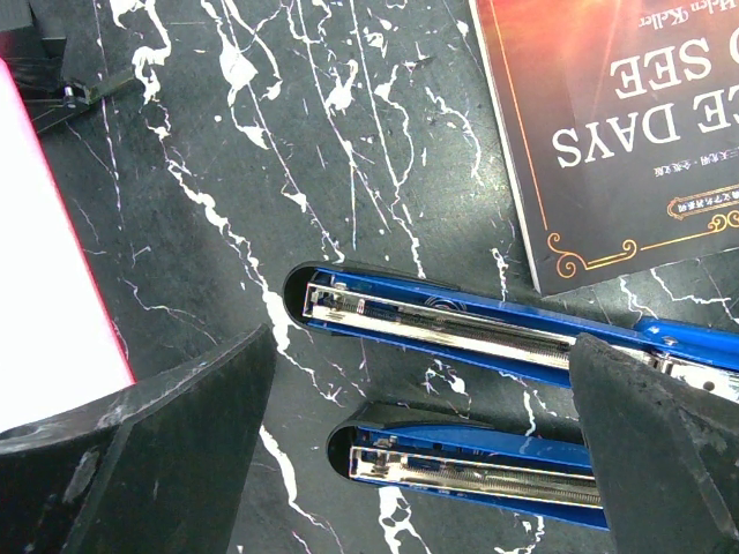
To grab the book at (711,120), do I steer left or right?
Right
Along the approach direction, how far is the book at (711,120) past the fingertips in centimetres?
Around 7.4 centimeters
